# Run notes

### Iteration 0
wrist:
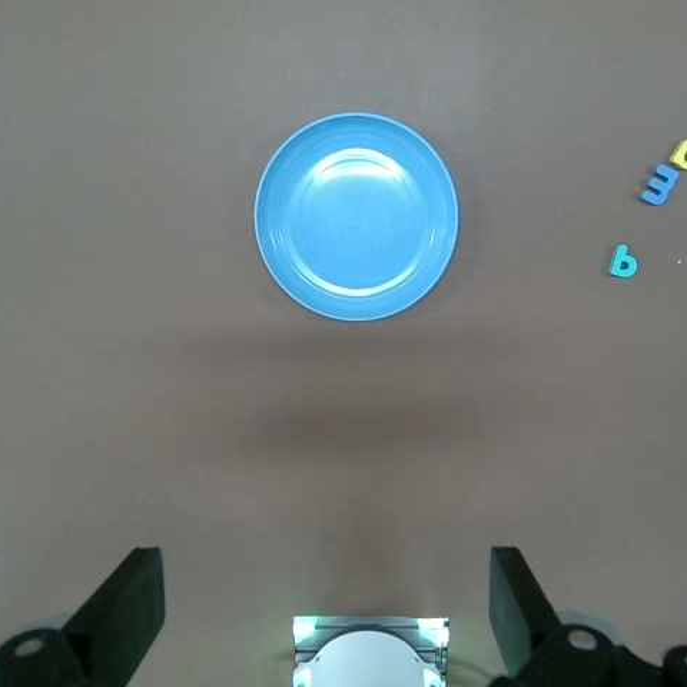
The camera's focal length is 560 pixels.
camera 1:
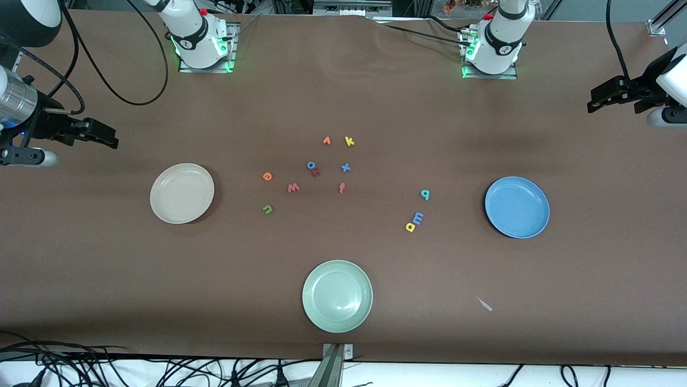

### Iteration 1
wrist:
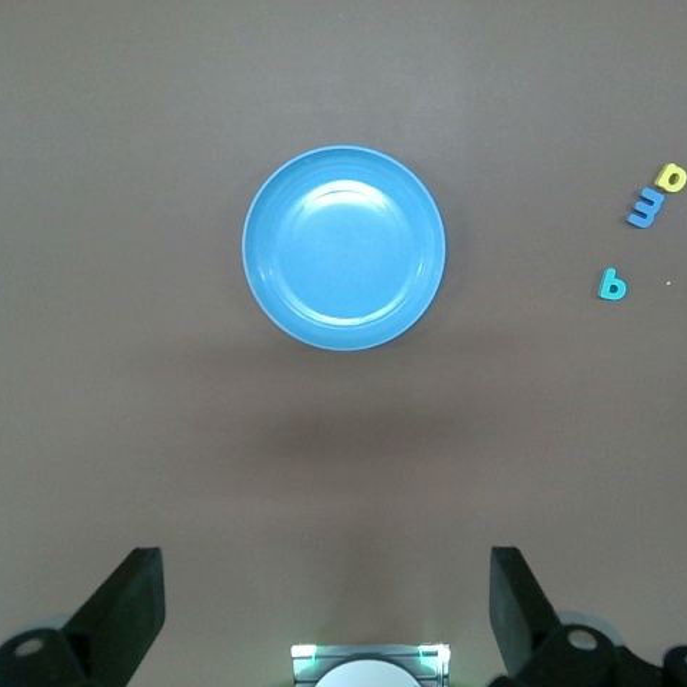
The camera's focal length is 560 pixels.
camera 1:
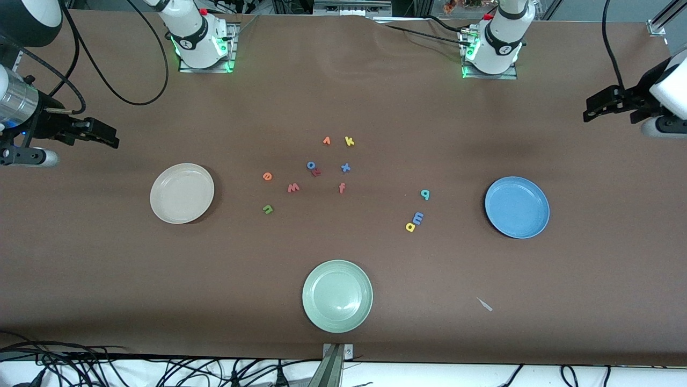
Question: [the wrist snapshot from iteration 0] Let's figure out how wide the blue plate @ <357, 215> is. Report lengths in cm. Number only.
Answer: 19.9

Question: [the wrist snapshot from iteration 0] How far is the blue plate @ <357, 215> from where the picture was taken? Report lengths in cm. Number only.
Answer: 55.3

